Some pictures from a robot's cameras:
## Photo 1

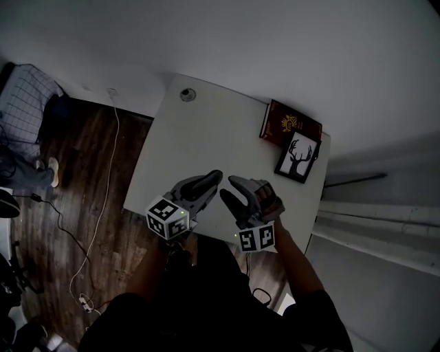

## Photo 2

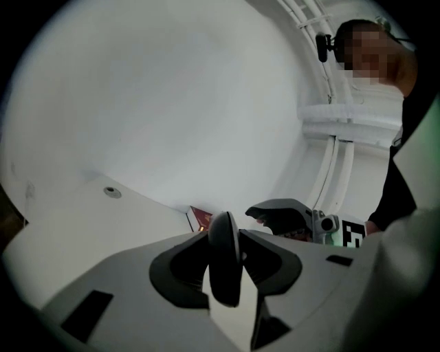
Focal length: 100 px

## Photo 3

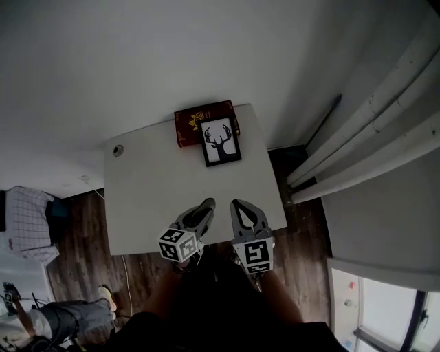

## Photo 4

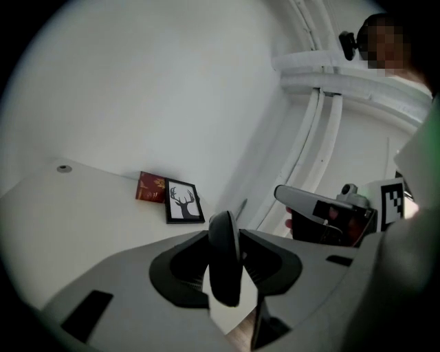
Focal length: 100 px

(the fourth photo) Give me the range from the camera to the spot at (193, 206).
Roughly 0.410 m from the viewpoint.
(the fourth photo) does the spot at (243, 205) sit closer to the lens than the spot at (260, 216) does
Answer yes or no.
No.
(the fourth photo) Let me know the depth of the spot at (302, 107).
Around 0.779 m.
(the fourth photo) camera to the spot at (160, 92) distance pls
Looks like 0.336 m.
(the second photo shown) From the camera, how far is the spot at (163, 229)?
I'd say 0.300 m.
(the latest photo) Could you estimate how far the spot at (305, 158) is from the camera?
Around 0.558 m.
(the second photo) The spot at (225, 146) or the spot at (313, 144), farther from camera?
Looks like the spot at (313, 144).
